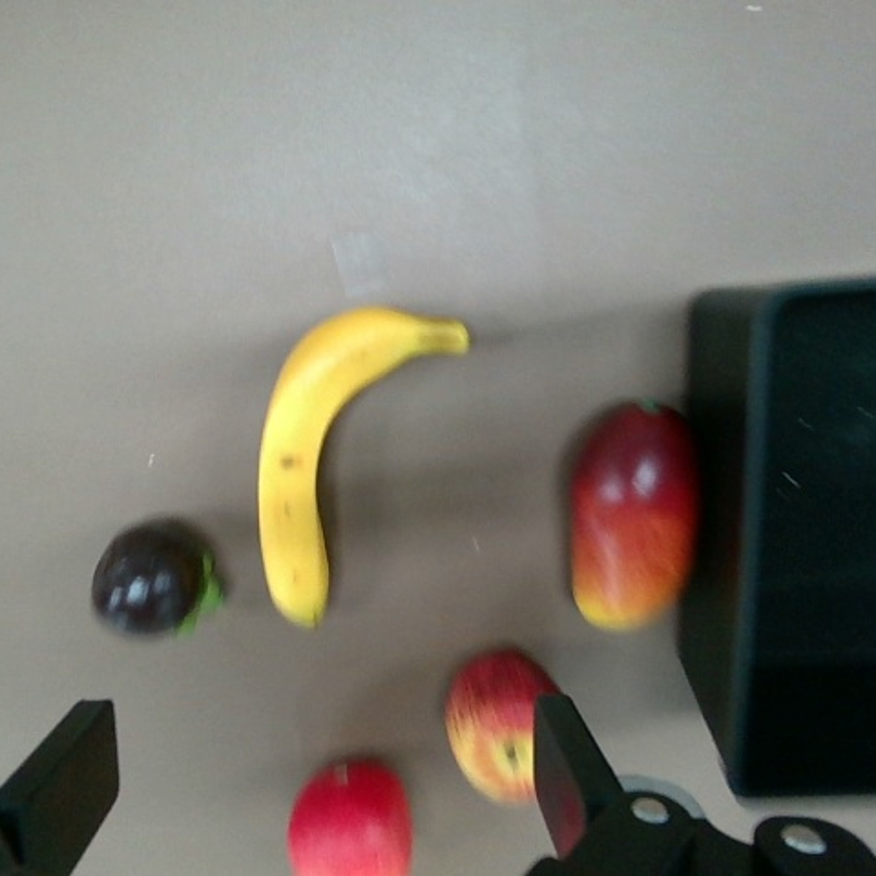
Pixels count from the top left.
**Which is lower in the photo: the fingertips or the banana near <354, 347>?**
the fingertips

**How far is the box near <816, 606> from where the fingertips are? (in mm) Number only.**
357

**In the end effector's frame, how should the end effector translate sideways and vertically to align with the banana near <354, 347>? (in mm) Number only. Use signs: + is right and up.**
1, 94

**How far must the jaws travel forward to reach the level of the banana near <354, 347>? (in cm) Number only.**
19

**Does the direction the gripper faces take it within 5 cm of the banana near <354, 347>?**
no

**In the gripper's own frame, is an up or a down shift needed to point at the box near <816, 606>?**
down

